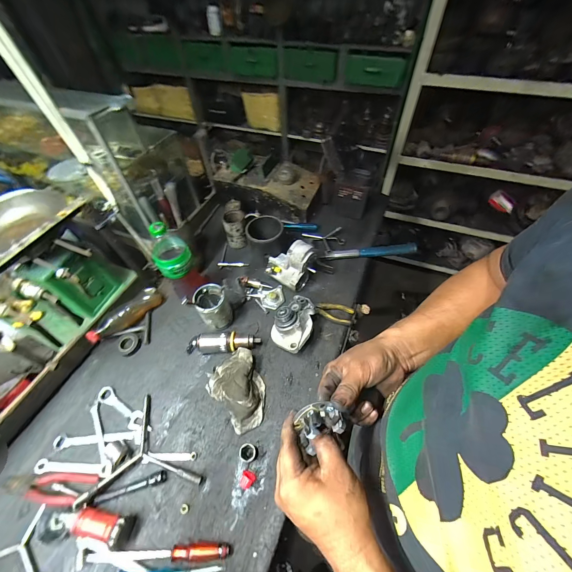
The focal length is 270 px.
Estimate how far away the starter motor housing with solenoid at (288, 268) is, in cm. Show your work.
Edges: (301, 239), (279, 283)
True size ≈ 13.7 cm
Size in the image = √((301 - 279)² + (283 - 239)²) = 49 px
Depth = focal length × true size / size in the image = 270 × 13.7 / 49 = 75.5 cm
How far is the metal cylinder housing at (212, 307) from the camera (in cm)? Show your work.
Edges: (202, 285), (224, 329)
True size ≈ 12.4 cm
Size in the image = √((224 - 202)² + (329 - 285)²) = 49 px
Depth = focal length × true size / size in the image = 270 × 12.4 / 49 = 68.3 cm
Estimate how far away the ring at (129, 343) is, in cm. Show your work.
Edges: (117, 344), (141, 344)
True size ≈ 6.1 cm
Size in the image = 141 - 117 = 24 px
Depth = focal length × true size / size in the image = 270 × 6.1 / 24 = 68.6 cm
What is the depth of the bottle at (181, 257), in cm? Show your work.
Edges: (149, 225), (197, 289)
True size ≈ 19.3 cm
Size in the image = √((197 - 149)² + (289 - 225)²) = 80 px
Depth = focal length × true size / size in the image = 270 × 19.3 / 80 = 65.1 cm
